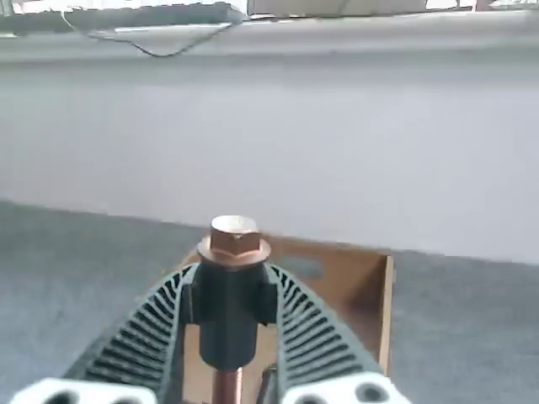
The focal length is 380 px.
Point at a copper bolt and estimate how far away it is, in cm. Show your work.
Pixel: (234, 244)
Endpoints: (211, 231), (268, 254)
Size in pixels = √((268 − 211)² + (254 − 231)²) = 61 px
Actual size ≈ 1.9 cm
Depth = focal length × actual size / size in pixels = 380 × 1.9 / 61 = 11.8 cm
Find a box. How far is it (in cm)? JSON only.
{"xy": [350, 277], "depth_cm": 37.2}
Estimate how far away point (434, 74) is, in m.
0.39
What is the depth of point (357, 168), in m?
0.46
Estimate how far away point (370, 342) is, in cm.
34.2
